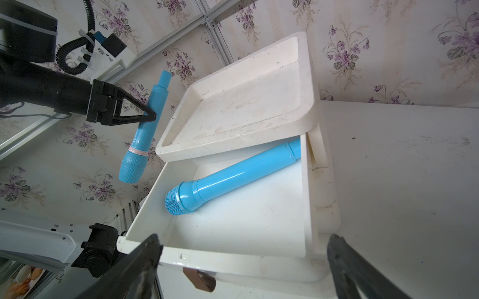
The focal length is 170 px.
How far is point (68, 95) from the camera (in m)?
0.264
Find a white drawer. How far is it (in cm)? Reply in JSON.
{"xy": [233, 262], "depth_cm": 13.8}
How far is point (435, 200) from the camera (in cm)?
28.0
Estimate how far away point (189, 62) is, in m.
0.761
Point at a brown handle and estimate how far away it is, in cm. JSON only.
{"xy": [199, 279], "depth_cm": 16.7}
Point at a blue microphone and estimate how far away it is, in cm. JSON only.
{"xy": [233, 176], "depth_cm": 25.3}
